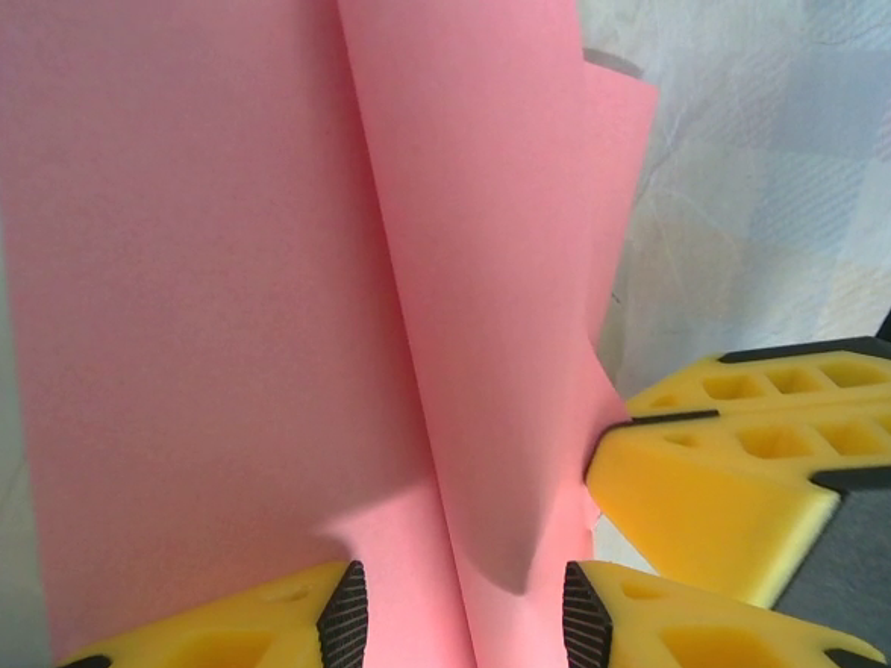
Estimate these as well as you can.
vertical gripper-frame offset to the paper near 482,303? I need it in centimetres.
Up 4.5 centimetres.
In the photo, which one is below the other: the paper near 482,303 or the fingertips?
The fingertips.
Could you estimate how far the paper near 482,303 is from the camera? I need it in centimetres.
7.8 centimetres.
